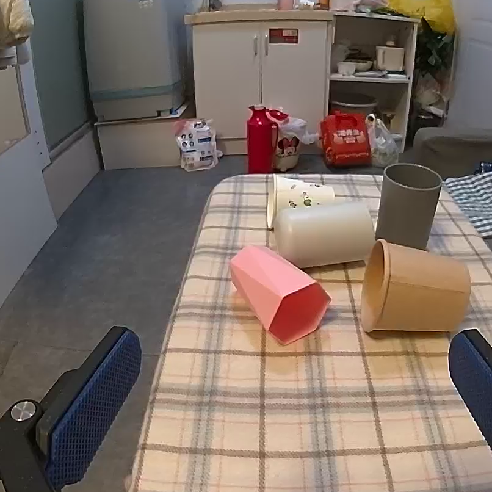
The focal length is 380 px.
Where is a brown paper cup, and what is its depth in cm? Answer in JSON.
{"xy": [411, 290], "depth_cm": 31.5}
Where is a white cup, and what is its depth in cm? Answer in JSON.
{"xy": [285, 193], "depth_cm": 47.7}
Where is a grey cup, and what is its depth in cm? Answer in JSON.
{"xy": [404, 204], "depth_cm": 41.7}
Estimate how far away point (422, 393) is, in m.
0.292
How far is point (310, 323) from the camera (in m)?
0.350
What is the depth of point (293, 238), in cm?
39.4
